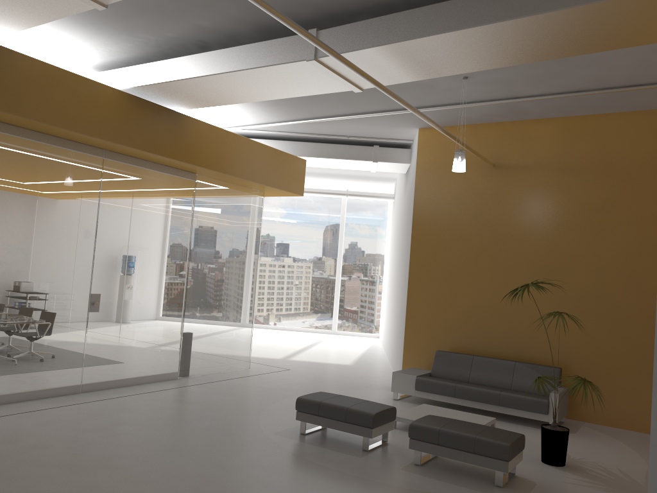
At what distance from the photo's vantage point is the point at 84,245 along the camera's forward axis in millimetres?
7553

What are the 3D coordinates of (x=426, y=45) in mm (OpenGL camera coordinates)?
(926, 1897, -5382)

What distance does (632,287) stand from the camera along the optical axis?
799cm

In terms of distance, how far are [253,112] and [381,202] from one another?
29.0 feet

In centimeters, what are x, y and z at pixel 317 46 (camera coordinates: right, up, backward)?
(-9, 172, -489)

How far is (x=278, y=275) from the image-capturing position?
1803 centimetres

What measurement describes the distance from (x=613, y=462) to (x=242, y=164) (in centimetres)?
665

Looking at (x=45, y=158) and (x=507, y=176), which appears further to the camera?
(x=507, y=176)

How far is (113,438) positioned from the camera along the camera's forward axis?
5746mm

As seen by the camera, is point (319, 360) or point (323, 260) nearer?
point (319, 360)

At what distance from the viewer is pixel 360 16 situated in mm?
5884

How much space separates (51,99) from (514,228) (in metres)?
6.72

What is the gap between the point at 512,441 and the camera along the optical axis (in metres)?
5.24

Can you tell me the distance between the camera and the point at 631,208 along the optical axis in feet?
26.5

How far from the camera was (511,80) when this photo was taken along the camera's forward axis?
7.35m

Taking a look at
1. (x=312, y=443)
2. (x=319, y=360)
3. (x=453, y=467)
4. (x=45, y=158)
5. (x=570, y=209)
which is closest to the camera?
(x=453, y=467)

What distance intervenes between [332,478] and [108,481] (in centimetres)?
189

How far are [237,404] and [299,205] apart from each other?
435 inches

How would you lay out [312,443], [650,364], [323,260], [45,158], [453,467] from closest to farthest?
[453,467] → [312,443] → [45,158] → [650,364] → [323,260]

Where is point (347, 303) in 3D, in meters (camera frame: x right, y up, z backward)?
(0.60, -1.81, -17.90)

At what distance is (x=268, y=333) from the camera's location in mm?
16699

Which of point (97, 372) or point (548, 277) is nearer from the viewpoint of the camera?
point (97, 372)

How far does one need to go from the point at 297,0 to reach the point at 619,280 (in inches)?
230
